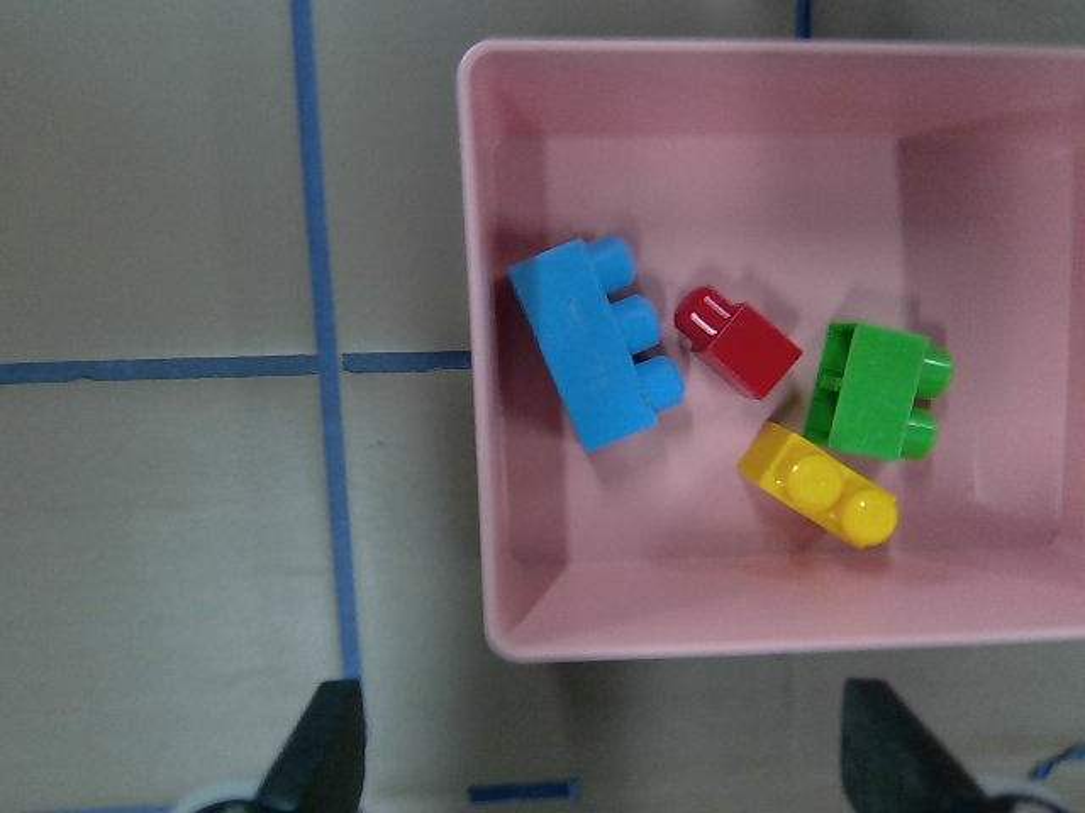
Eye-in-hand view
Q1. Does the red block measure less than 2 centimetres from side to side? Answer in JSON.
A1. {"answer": false}

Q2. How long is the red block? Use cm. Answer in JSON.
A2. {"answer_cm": 5.8}

